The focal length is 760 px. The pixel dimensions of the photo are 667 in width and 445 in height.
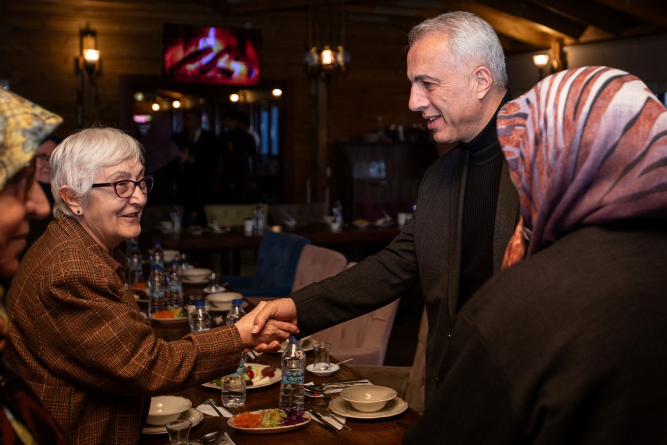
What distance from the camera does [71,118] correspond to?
385 inches

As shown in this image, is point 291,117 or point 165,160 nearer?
point 165,160

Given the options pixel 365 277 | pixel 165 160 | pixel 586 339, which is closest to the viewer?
pixel 586 339

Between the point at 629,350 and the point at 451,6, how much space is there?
971 cm

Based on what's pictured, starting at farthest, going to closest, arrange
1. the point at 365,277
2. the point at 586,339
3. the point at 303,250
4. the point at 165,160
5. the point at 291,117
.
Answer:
the point at 291,117, the point at 165,160, the point at 303,250, the point at 365,277, the point at 586,339

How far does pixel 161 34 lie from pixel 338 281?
28.0 feet

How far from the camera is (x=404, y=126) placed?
11522mm

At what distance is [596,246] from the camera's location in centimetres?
109

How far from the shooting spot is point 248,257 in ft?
35.8

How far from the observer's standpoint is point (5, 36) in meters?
9.43

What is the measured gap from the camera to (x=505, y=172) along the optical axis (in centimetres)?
203

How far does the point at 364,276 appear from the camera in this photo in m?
2.36

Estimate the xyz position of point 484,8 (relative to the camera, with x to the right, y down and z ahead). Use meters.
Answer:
(2.12, -3.00, 10.68)

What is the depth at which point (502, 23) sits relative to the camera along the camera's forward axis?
10989 millimetres

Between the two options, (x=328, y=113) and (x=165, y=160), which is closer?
(x=165, y=160)

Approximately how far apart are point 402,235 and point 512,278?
49.1 inches

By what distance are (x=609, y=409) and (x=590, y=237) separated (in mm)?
236

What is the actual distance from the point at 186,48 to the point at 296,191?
8.38ft

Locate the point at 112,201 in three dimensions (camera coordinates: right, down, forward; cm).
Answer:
(-61, -6, 212)

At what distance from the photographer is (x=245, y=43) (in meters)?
10.2

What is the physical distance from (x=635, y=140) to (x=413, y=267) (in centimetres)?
130

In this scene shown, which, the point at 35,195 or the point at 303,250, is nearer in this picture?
the point at 35,195

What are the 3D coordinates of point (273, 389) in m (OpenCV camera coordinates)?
(-0.19, 0.53, 2.45)
